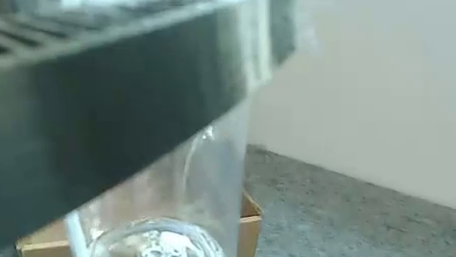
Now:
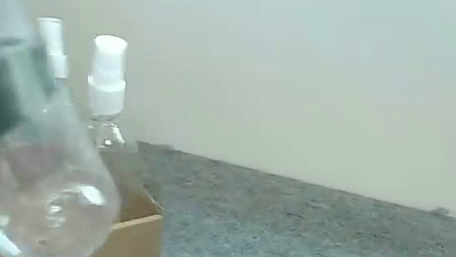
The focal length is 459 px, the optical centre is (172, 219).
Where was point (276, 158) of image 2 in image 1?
[377, 166]
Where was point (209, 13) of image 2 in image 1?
[321, 12]
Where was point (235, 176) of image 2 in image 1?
[331, 182]
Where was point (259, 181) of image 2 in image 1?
[356, 190]
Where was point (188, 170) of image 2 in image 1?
[281, 172]
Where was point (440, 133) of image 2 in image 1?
out of view
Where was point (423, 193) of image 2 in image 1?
out of view
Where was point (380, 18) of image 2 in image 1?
out of view
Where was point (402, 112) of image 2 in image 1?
out of view
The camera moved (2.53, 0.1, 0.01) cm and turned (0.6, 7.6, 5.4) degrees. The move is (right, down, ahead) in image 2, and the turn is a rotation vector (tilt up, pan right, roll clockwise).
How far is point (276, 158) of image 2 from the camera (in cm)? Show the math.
Match in image 1: (377, 166)
Lens distortion: small
With the camera's turn undone = (377, 166) rotated by (-0.6, -7.6, -5.4) degrees = (302, 158)
Disparity in x = 302 - 276 = 26 px
Pixels from centre = 302 - 172 = 130 px
Depth = (focal length * move right - pixels from centre * move ahead) / disparity = (459 * 2.53 - 130 * 0.01) / 26 = (1161.27 - 1.3) / 26 = 1159.97 / 26 = 44.6 cm
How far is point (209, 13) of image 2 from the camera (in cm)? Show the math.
Match in image 1: (321, 12)
Lens distortion: small
With the camera's turn undone = (321, 12) rotated by (-0.6, -7.6, -5.4) degrees = (237, 14)
Disparity in x = 237 - 209 = 28 px
Pixels from centre = 237 - 172 = 65 px
Depth = (focal length * move right - pixels from centre * move ahead) / disparity = (459 * 2.53 - 65 * 0.01) / 28 = (1161.27 - 0.65) / 28 = 1160.62 / 28 = 41.5 cm
